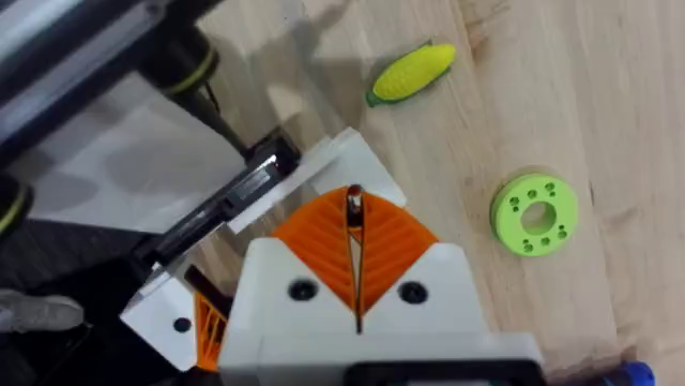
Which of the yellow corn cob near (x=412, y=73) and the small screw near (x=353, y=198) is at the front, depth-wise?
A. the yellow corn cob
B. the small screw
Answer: B.
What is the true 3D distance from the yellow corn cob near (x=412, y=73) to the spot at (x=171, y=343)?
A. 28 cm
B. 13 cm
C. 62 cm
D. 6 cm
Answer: A.
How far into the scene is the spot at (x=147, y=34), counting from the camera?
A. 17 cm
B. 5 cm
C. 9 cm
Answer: C.
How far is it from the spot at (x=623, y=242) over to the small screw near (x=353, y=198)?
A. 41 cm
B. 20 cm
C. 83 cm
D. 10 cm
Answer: A.
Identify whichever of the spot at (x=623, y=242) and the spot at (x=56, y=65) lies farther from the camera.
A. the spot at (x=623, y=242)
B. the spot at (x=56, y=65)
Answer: A.
